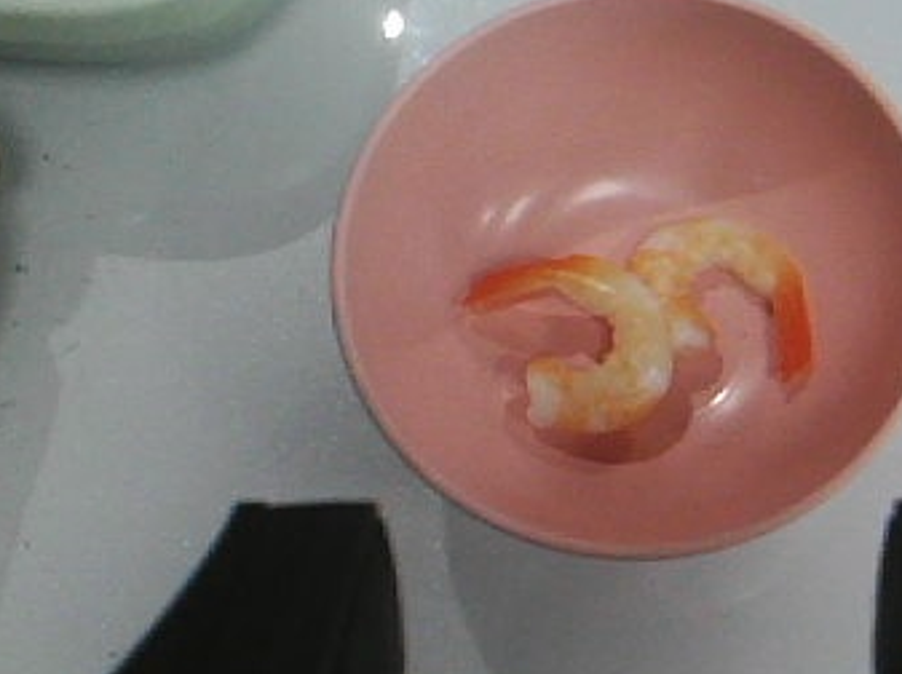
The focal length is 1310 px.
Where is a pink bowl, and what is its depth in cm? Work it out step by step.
Location: (868, 167)
Edges: (428, 481), (844, 65)
Size in pixels = √((844 − 428)² + (481 − 65)²) = 588 px
True size ≈ 13.5 cm
Distance = focal length × true size / size in pixels = 1310 × 13.5 / 588 = 30.1 cm
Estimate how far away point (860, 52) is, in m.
0.374
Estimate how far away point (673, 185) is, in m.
0.349
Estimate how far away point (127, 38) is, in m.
0.332
